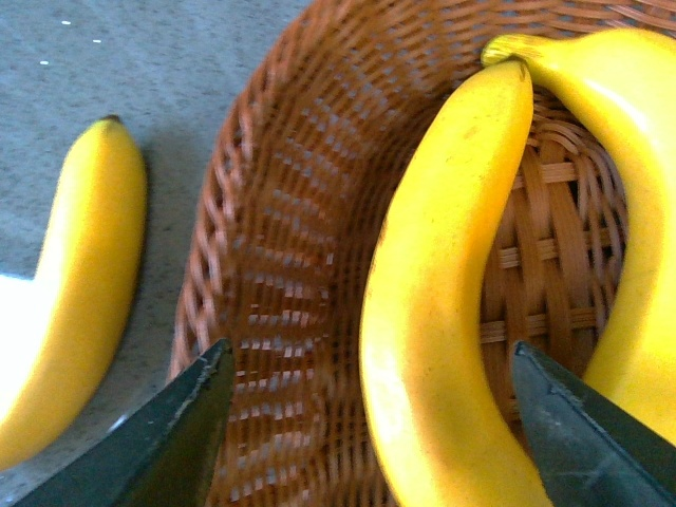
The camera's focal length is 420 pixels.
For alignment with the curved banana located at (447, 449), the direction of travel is right.
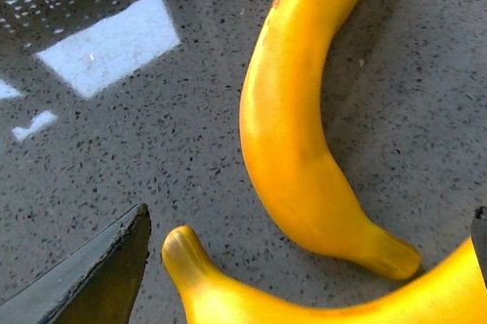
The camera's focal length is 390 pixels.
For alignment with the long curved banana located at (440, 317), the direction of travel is right.
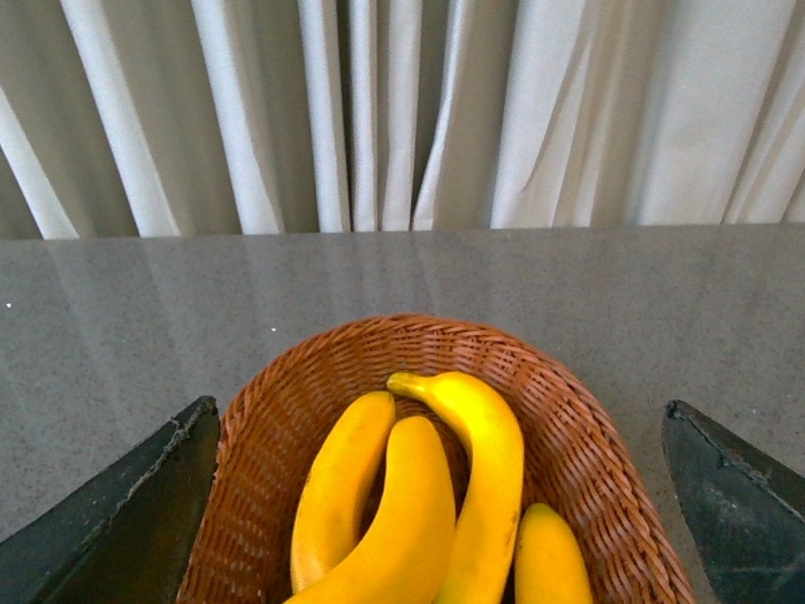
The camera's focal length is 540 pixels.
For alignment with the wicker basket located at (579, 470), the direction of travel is right.
